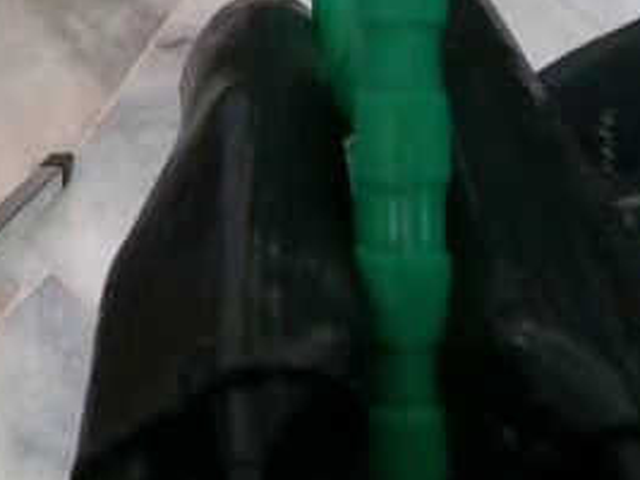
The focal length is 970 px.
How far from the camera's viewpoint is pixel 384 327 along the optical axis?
6.2 centimetres

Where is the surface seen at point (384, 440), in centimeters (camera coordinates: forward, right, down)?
(6.3, 0.4, 1.2)

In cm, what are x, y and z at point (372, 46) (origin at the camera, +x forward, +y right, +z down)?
(6.0, 0.3, -1.2)

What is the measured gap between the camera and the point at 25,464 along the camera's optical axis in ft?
2.569

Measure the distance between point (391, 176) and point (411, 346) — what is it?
0.42 inches

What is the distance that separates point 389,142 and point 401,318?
0.011 m

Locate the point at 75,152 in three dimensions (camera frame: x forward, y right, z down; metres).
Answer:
(0.856, -0.222, -0.078)

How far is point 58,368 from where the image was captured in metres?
0.806

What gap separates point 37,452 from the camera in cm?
78.7

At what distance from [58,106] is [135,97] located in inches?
2.81

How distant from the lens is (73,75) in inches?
34.46

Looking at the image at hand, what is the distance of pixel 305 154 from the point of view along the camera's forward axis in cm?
6.5

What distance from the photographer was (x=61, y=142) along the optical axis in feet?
2.811

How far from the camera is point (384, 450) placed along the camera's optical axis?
0.208 feet

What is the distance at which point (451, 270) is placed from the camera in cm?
6.3
